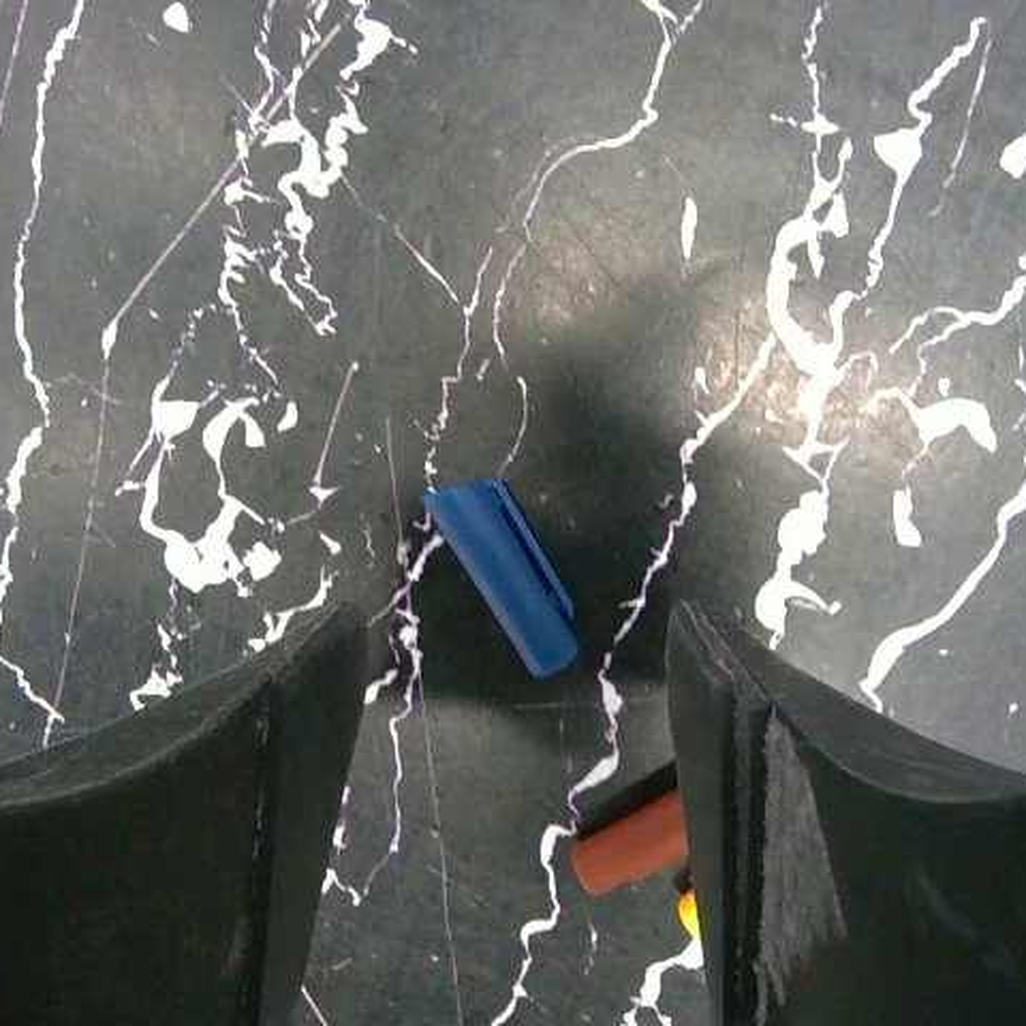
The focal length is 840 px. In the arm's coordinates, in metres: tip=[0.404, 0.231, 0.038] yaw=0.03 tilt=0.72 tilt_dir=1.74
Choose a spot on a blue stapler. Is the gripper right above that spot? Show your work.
Blue stapler: pixel (482, 522)
Spot straight below the gripper: (524, 599)
Gap right in the picture ≈ -0.008 m
Gap up in the picture ≈ 0.014 m
Picture right, in the arm's axes = (cos(yaw), sin(yaw)) = (cos(0.03), sin(0.03)) = (1.000, 0.030)
Picture up, in the arm's axes = (-sin(yaw), cos(yaw)) = (-0.030, 1.000)
Move = gap right × picture right + gap up × picture up = -0.008 × (1.000, 0.030) + 0.014 × (-0.030, 1.000) = (-0.008, 0.014) m
Target = tip + move = (0.404, 0.231) + (-0.008, 0.014) = (0.396, 0.245) m
Distance to move = √((-0.008)² + 0.014²) = 0.016 m
Lined up (within 0.02 m)? 0.016 < 0.02, so yes
